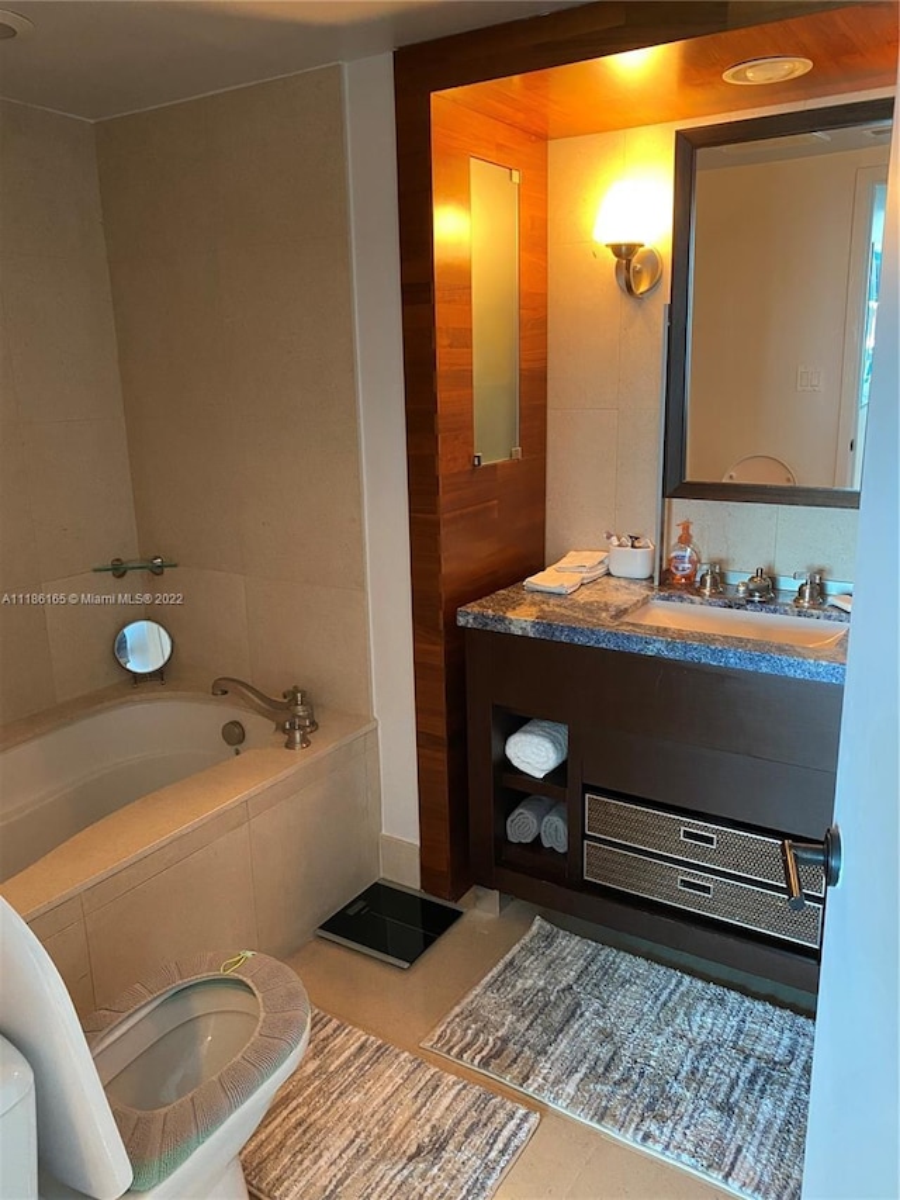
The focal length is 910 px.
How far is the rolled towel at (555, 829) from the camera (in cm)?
242.0
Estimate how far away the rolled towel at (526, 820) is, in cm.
244.5
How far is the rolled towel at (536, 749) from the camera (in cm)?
229.9
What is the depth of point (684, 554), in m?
2.461
